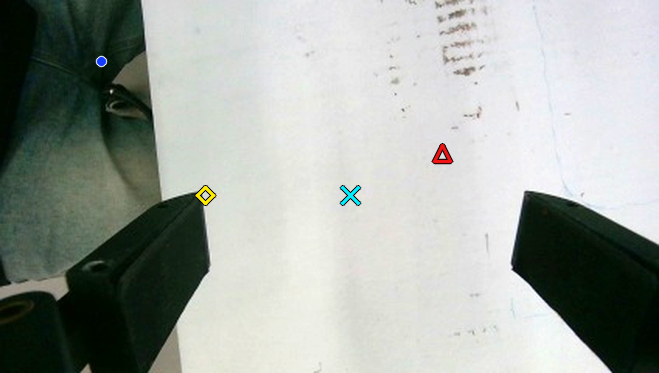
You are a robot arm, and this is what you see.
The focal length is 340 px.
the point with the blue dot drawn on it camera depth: 45.5 cm
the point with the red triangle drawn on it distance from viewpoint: 25.5 cm
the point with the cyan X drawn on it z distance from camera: 25.4 cm
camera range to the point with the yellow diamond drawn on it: 25.3 cm
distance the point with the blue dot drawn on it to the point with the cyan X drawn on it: 42.0 cm
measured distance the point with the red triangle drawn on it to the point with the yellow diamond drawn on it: 18.0 cm
